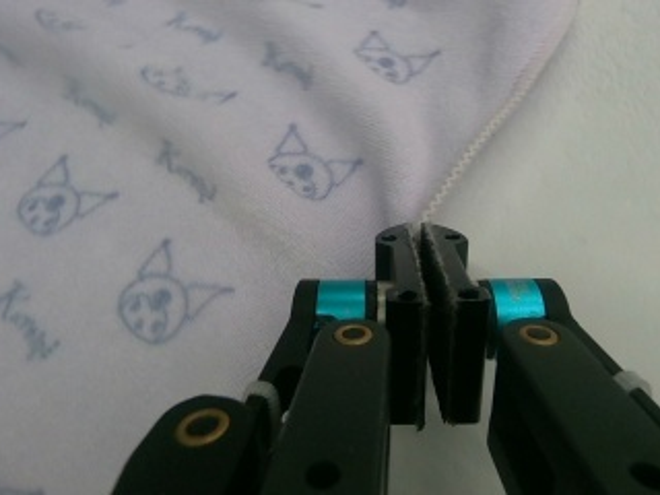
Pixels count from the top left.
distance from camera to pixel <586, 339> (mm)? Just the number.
70
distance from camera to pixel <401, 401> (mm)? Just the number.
79
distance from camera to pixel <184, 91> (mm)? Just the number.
163
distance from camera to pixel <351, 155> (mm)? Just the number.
129
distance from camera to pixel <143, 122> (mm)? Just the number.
159
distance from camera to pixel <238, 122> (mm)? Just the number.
148
